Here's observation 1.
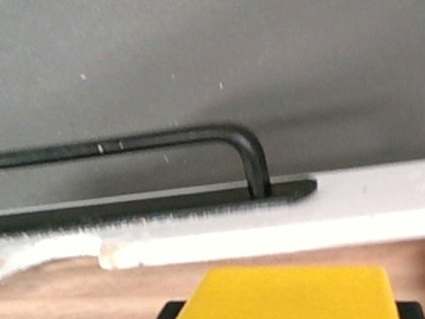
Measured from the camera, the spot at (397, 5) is 35 centimetres away.
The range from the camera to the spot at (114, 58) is 40 centimetres.
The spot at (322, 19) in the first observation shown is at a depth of 37 centimetres.
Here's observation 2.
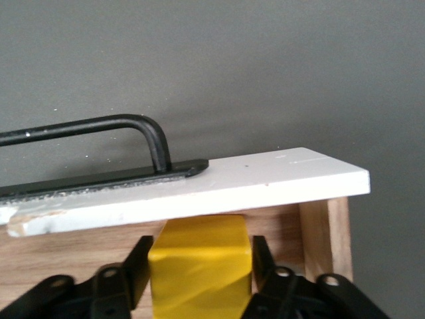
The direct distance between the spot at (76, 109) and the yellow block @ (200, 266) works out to 23 centimetres.
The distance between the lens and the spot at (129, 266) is 12 centimetres.
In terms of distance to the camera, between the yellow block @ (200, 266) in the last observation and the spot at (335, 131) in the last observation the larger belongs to the spot at (335, 131) in the last observation.
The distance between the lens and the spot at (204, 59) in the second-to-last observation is 39 centimetres.
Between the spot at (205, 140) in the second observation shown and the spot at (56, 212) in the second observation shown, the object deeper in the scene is the spot at (205, 140) in the second observation shown.
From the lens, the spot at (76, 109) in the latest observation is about 27 centimetres away.
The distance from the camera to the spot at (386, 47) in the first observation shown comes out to 36 centimetres.
